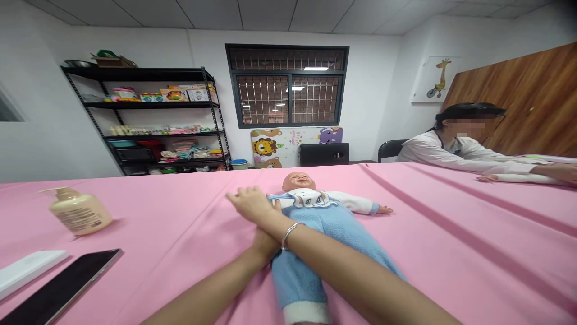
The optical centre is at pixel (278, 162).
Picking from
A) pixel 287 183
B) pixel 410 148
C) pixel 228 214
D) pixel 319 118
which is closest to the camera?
pixel 228 214

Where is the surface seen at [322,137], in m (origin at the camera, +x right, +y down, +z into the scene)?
(0.765, -0.576, 2.499)

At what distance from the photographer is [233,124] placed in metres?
2.225

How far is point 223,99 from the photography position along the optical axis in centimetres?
203.4

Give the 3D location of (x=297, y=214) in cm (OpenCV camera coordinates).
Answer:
(4.4, 16.3, 33.8)

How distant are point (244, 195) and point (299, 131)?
7.261 ft

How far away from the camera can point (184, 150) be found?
2297 millimetres

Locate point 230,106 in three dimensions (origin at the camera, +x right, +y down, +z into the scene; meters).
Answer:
(-0.701, -1.066, 2.098)

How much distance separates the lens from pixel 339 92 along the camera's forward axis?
7.450 feet

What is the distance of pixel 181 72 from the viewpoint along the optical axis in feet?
5.678

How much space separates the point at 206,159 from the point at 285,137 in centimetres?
138.2

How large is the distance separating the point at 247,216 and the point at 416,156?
52.92 inches

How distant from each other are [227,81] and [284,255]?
248.6 cm

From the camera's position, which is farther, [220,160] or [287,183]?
[220,160]

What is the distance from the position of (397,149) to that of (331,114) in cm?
152.9

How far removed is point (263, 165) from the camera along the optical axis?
2.395 metres

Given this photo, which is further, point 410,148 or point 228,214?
point 410,148

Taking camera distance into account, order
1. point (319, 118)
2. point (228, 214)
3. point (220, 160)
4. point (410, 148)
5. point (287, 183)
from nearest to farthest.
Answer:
point (228, 214), point (287, 183), point (410, 148), point (220, 160), point (319, 118)

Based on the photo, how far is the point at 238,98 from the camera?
209.8cm

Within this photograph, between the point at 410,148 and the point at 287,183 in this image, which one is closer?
the point at 287,183

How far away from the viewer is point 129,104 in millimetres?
1990

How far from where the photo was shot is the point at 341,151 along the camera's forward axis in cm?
270.5

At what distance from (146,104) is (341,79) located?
2.886m
